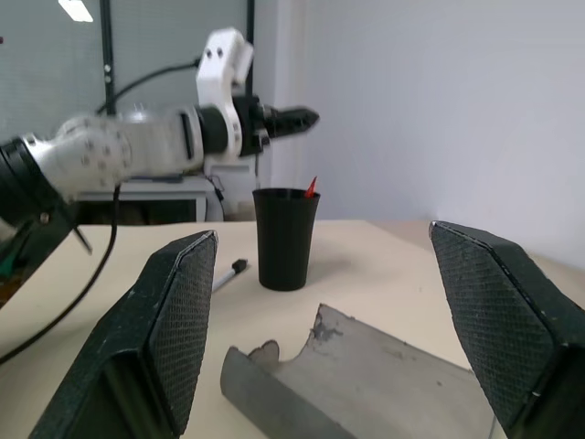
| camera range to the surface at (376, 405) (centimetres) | 25.4 |
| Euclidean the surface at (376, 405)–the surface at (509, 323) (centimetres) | 22.1 |
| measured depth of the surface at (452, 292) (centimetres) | 9.0 |
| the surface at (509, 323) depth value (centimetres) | 6.7 |
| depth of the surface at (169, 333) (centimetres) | 6.5 |
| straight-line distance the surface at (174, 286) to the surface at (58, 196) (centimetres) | 26.4 |
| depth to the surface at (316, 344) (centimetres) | 30.9 |
